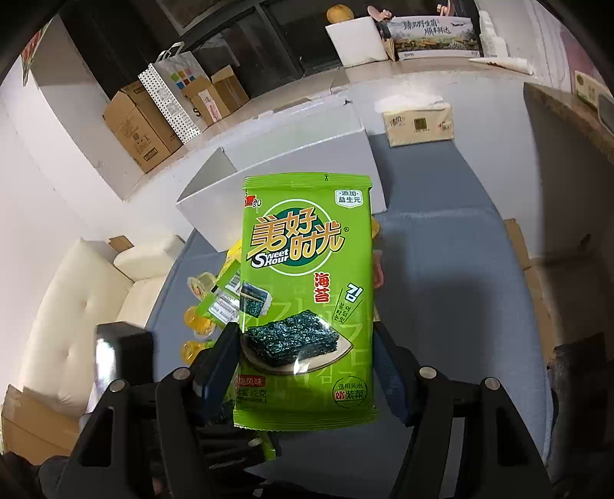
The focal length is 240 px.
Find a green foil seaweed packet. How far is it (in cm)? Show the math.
Location: (306, 293)
Endpoints: (240, 303), (372, 300)
Size in pixels = sqrt((372 - 240)^2 + (303 - 300)^2) = 132 px
True size ≈ 6.3 cm
Depth = focal length * true size / size in pixels = 240 * 6.3 / 132 = 11.5 cm
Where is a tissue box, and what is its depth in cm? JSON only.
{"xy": [427, 125], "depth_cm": 32.9}
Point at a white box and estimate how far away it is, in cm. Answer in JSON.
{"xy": [212, 201], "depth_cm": 30.4}
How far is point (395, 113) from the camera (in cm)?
32.9
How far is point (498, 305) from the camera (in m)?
0.165
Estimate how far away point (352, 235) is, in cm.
11.6
